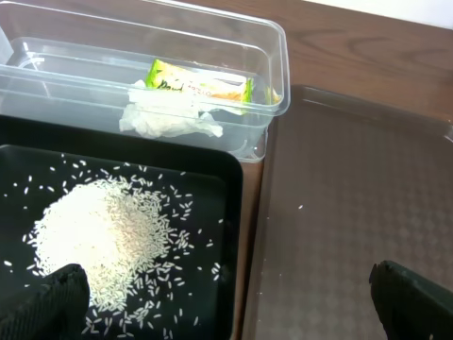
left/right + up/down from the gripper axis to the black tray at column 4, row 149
left: 235 mm, down: 48 mm
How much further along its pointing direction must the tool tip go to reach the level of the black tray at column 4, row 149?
225 mm
